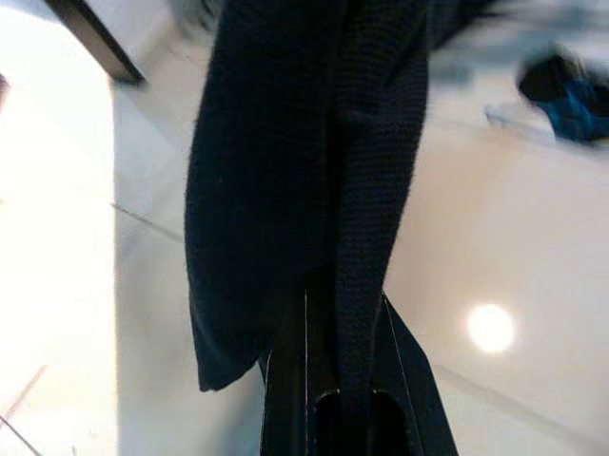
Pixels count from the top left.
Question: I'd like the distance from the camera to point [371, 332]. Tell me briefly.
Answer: The distance from the camera to point [371, 332] is 6.5 centimeters.

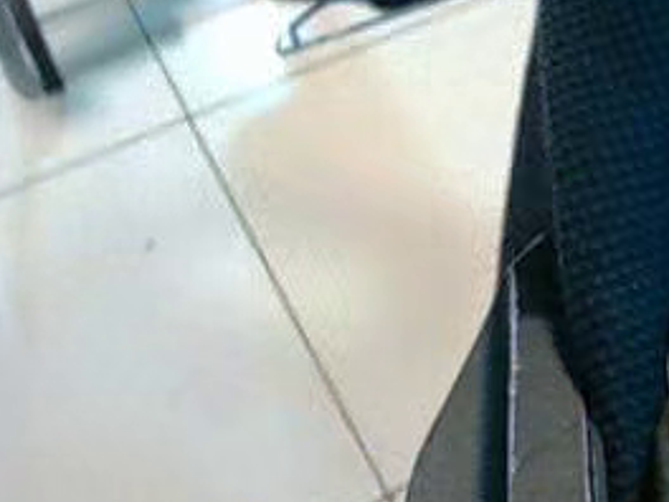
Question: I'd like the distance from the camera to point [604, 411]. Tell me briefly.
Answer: The distance from the camera to point [604, 411] is 7.4 centimeters.

